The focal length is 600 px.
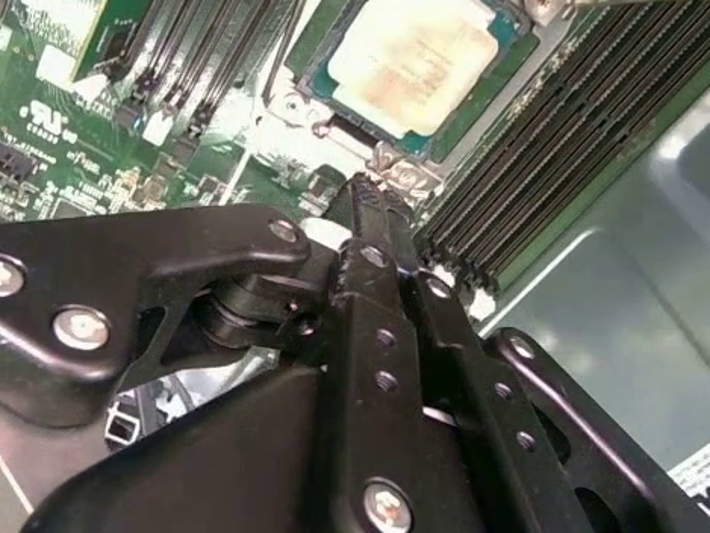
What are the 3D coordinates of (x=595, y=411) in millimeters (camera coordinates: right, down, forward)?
(44, 26, 112)

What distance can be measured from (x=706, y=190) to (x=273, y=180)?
0.468 feet

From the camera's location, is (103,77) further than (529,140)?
No

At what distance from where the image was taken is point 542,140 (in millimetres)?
210

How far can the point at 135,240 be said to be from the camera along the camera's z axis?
88 millimetres

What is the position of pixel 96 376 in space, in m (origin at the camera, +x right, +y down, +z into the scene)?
(-0.029, 0.012, 0.065)

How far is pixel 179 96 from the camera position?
19.5 cm

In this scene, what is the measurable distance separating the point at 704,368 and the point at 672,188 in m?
0.068

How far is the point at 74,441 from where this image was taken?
6.7cm

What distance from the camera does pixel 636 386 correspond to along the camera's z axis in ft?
0.581

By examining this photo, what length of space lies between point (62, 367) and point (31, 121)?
0.174 m

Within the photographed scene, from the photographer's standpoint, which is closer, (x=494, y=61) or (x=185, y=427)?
(x=185, y=427)

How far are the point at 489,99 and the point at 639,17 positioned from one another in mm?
51

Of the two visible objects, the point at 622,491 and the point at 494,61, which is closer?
the point at 622,491

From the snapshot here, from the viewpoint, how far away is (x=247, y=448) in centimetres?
6.9

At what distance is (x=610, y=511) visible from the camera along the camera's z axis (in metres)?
0.100

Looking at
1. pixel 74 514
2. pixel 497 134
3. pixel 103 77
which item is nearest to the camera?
pixel 74 514

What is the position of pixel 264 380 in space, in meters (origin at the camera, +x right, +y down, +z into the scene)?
(-0.012, 0.016, 0.082)

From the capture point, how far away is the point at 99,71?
6.91 inches

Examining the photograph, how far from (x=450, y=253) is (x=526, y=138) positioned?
5.0cm

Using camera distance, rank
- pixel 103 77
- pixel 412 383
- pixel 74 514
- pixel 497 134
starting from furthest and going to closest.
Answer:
pixel 497 134, pixel 103 77, pixel 412 383, pixel 74 514

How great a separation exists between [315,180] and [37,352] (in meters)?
0.163

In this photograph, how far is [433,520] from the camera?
0.066 meters
